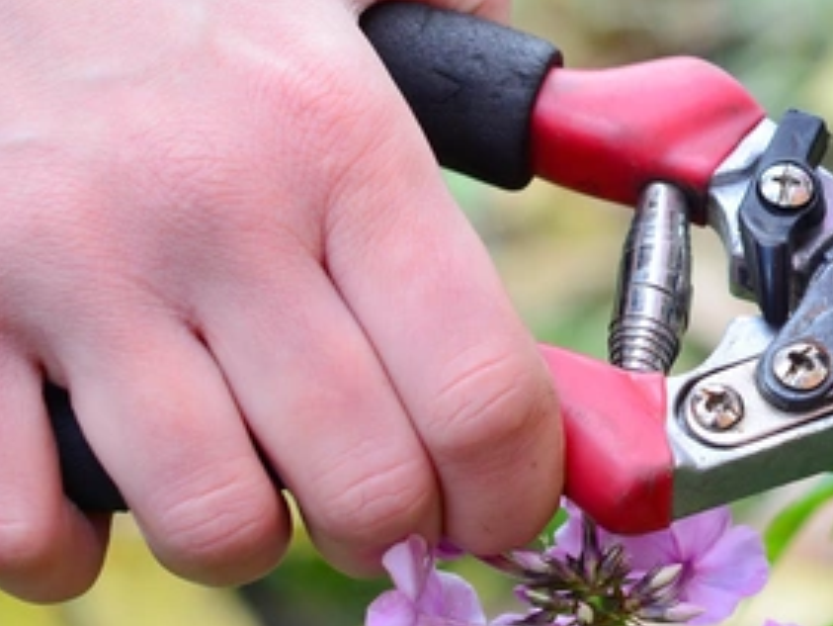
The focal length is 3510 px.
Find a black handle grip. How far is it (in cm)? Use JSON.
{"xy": [466, 84], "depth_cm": 53.0}
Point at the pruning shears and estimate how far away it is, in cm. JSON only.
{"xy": [813, 289], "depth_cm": 51.6}
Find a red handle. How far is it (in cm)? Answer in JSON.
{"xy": [588, 434], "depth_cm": 49.0}
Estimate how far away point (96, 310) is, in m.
0.470
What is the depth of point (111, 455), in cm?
47.1
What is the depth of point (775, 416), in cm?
49.9
